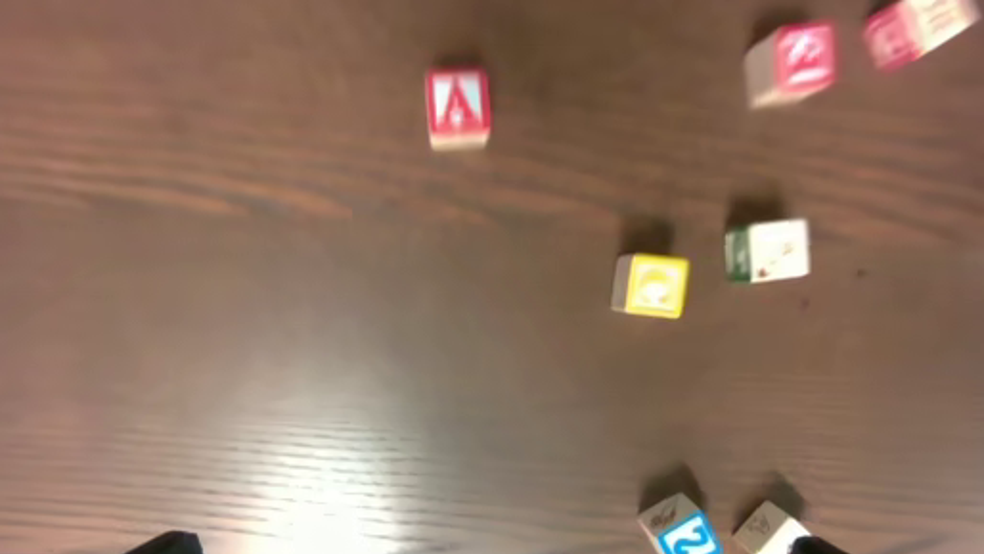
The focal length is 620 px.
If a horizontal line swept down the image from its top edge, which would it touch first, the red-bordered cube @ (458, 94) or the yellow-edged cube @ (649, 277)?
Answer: the red-bordered cube
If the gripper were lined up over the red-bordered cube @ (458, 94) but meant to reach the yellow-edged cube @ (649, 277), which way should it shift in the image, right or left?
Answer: right
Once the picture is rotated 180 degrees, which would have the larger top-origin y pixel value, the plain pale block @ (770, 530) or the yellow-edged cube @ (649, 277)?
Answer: the yellow-edged cube
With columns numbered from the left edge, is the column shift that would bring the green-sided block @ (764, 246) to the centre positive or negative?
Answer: negative
